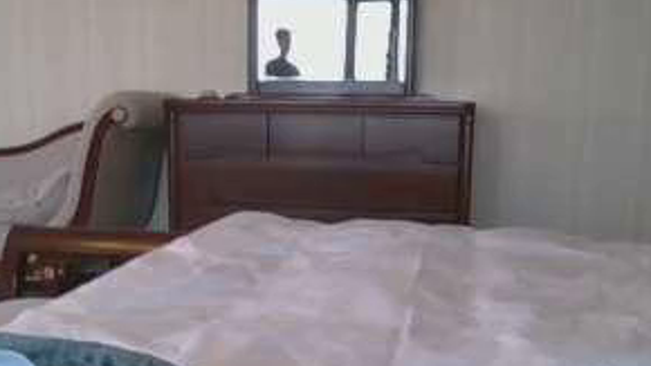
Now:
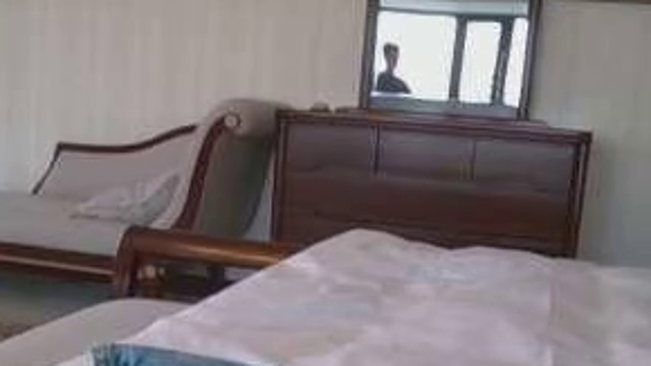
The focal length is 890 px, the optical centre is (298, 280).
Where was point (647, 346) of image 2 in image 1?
[508, 300]
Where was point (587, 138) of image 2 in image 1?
[470, 108]
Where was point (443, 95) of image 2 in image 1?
[338, 76]
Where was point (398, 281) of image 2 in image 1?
[274, 258]
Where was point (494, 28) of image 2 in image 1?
[385, 7]
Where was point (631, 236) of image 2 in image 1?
[522, 202]
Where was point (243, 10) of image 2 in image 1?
[124, 2]
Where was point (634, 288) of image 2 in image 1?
[505, 247]
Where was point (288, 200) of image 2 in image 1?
[184, 190]
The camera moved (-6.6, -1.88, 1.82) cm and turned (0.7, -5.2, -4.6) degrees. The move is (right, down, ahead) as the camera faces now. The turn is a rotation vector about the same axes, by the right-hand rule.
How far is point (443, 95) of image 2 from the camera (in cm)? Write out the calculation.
Match in image 1: (338, 76)
Lens distortion: small
Without the rotation = (338, 76) rotated by (-0.7, 5.2, 4.6) degrees = (435, 93)
Shift in x = 435 - 443 = -8 px, too small to triangulate
Depth ≈ 366.3 cm
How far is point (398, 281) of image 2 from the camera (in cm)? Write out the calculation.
Match in image 1: (274, 258)
Lens distortion: small
Without the rotation = (274, 258) rotated by (-0.7, 5.2, 4.6) degrees = (356, 270)
Shift in x = 356 - 398 = -42 px
Pixels from centre = 356 - 298 = 58 px
Depth = (focal length · move right - pixels from centre · move ahead) / shift = (890 · (-6.6) - 58 · 1.82) / (-42) = (-5874 - 105.56) / (-42) = -5979.56 / (-42) = 142.4 cm
